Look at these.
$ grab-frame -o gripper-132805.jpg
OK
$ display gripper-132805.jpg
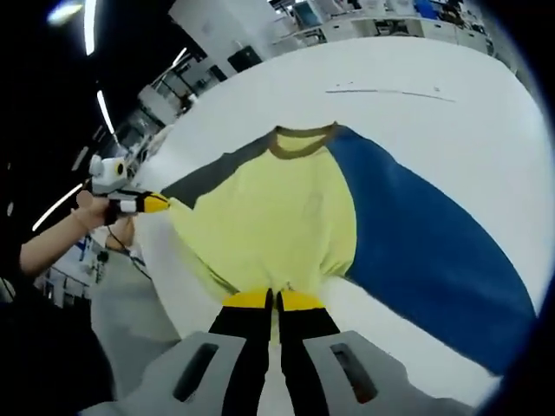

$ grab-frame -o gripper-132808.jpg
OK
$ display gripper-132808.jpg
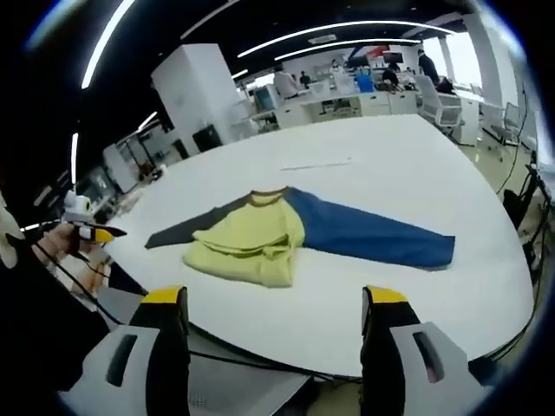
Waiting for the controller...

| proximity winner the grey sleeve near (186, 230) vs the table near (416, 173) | table |
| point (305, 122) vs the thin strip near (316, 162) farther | point (305, 122) |
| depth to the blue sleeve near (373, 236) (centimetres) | 31 |
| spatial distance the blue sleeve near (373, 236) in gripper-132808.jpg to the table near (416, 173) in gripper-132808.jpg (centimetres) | 27 |
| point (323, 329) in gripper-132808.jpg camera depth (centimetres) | 22 |
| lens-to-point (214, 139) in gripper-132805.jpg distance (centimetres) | 51 |
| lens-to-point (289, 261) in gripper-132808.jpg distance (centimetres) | 34 |
